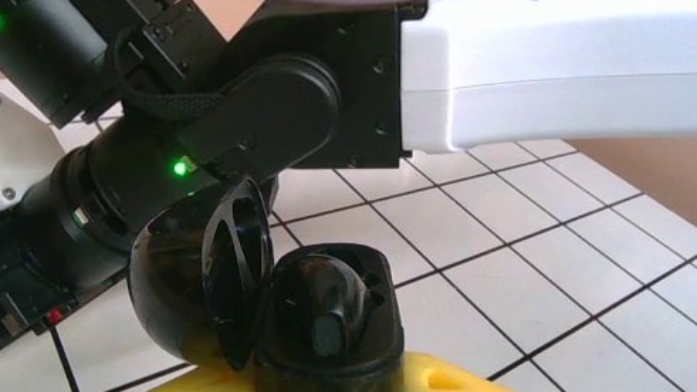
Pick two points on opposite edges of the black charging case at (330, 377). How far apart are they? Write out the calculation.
True size: about 1.9 cm
Edge pixels: (254, 377), (403, 377)
Size in the image = 403 - 254 = 149 px
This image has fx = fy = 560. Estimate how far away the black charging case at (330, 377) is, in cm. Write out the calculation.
Depth = focal length * true size / size in the image = 560 * 1.9 / 149 = 7.1 cm
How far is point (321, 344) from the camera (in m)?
0.07
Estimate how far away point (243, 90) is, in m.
0.18
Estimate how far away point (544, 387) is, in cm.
40.5
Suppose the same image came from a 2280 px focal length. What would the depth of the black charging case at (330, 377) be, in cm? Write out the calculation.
Depth = focal length * true size / size in the image = 2280 * 1.9 / 149 = 29.1 cm
